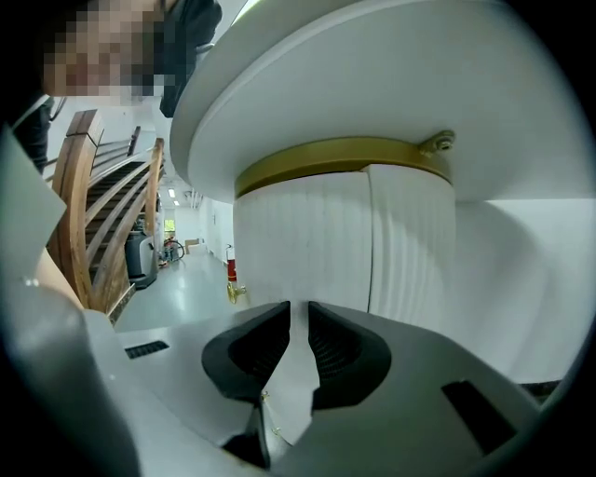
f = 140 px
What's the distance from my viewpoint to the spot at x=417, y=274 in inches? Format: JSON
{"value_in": 3.5}
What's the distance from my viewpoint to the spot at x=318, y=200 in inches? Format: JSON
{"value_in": 3.7}
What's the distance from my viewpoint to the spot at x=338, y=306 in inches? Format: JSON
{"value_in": 4.3}
